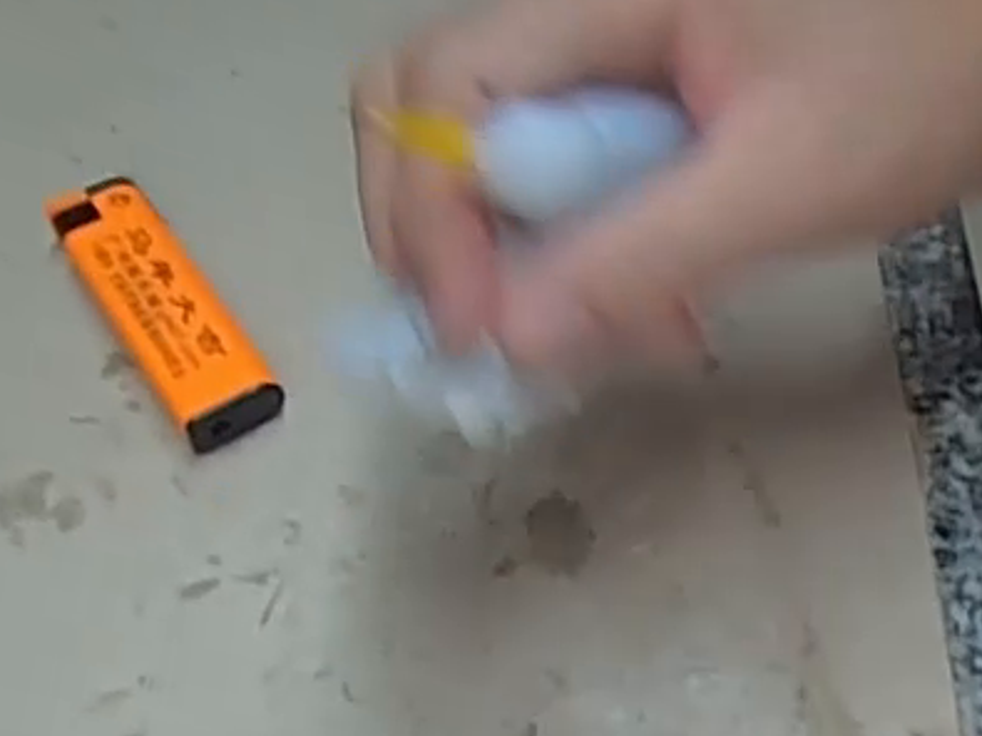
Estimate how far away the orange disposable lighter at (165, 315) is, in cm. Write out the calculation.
Edges: (81, 192), (248, 435)
Physical size ≈ 6.9 cm
Apparent size = sqrt((248 - 81)^2 + (435 - 192)^2) = 295 px
Focal length ≈ 1390 px
Depth = focal length * physical size / apparent size = 1390 * 6.9 / 295 = 32.5 cm
